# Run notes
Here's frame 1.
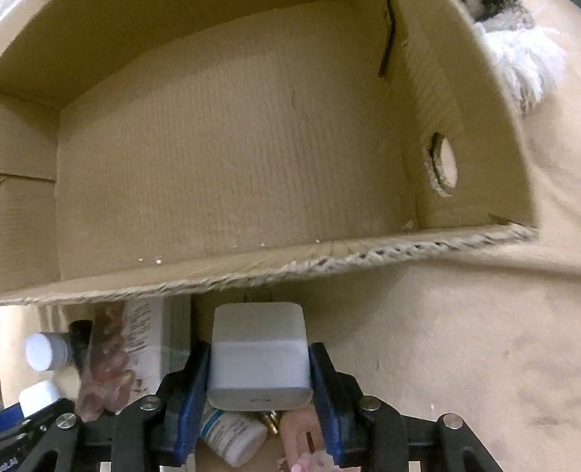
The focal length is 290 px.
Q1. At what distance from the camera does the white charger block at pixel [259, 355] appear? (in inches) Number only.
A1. 4.0

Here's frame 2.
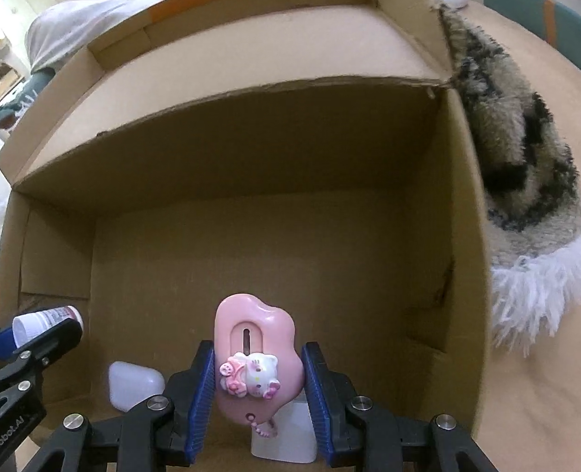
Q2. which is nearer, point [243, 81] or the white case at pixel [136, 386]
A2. point [243, 81]

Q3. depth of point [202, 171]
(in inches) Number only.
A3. 6.4

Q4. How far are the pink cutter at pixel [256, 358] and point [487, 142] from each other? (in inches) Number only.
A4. 8.1

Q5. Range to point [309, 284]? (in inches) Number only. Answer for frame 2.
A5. 7.1

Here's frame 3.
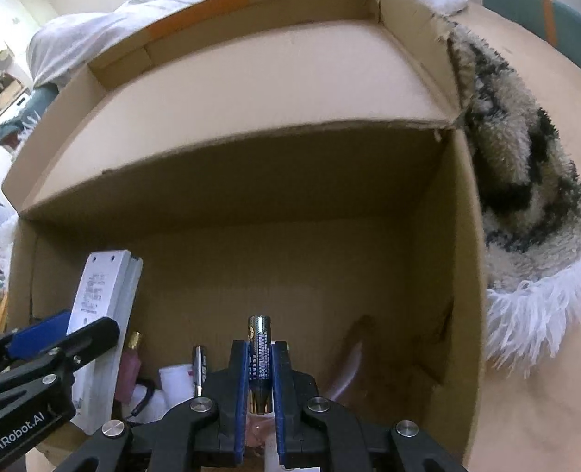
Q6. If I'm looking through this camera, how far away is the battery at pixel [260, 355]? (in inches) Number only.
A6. 4.0

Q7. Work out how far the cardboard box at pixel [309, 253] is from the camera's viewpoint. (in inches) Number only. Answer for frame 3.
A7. 7.6

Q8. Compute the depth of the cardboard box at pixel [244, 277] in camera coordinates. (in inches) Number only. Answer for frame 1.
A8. 2.7

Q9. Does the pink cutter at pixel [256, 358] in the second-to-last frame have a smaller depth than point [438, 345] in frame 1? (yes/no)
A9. yes

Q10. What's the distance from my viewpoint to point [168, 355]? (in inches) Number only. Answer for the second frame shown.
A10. 7.3

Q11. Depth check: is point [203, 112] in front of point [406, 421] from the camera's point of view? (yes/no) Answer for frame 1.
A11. no

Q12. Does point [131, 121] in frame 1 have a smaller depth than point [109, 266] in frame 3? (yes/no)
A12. no

